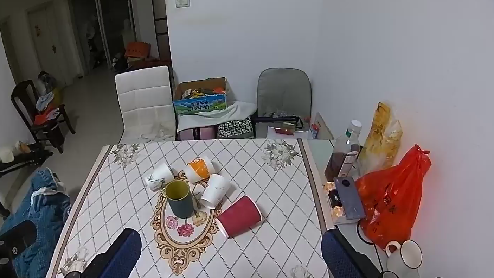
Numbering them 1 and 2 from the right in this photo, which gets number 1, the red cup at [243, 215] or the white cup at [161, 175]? the red cup
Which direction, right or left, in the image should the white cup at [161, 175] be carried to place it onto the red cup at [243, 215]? right
